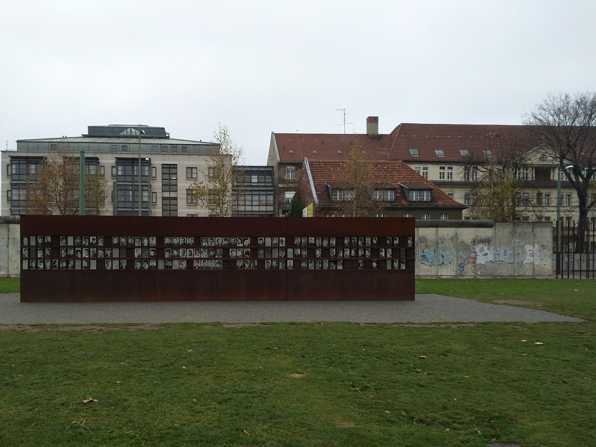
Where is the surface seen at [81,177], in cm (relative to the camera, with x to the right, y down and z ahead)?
(-886, -187, 2253)

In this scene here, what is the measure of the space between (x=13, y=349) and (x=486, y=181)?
5011cm

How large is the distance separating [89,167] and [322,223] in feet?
188

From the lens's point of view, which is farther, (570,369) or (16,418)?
(570,369)

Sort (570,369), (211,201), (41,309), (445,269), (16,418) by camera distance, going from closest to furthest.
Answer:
(16,418) < (570,369) < (41,309) < (445,269) < (211,201)

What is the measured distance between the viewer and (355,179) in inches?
1574

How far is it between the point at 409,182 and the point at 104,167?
132ft

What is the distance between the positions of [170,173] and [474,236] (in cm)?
5151

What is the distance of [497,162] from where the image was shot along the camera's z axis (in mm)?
54212

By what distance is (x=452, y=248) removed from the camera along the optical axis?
2673cm

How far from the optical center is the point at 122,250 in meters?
16.3

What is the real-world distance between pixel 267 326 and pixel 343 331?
5.41 feet

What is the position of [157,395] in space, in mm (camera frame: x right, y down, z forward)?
(-1554, 1904, 6083)

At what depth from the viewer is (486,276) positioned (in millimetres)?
26841

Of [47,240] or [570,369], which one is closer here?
[570,369]

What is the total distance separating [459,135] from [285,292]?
6358cm

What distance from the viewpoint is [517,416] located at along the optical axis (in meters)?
5.63

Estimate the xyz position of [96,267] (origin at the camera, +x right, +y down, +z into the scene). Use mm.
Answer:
(-5951, 1288, 16283)

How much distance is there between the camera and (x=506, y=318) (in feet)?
42.1

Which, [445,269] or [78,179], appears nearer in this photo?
[445,269]

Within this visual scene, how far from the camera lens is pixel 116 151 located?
7120 cm

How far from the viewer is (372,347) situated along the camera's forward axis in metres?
9.04

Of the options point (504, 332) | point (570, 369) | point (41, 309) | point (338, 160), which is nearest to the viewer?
point (570, 369)
